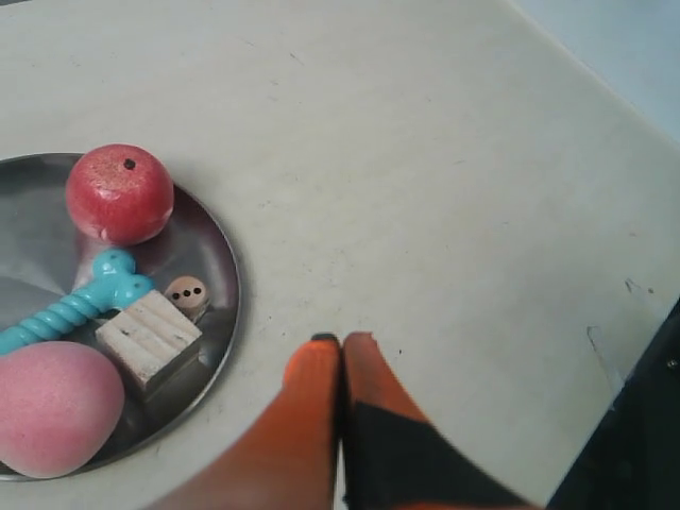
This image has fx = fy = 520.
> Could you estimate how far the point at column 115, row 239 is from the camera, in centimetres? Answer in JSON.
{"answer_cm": 41.7}
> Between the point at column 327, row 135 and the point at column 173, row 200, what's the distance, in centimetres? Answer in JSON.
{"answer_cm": 20.9}
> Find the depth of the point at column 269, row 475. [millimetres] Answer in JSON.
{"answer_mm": 65}
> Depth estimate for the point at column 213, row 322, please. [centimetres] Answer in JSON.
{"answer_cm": 43.1}
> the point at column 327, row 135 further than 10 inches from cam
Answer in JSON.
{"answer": true}
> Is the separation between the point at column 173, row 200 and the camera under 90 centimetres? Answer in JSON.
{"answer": true}
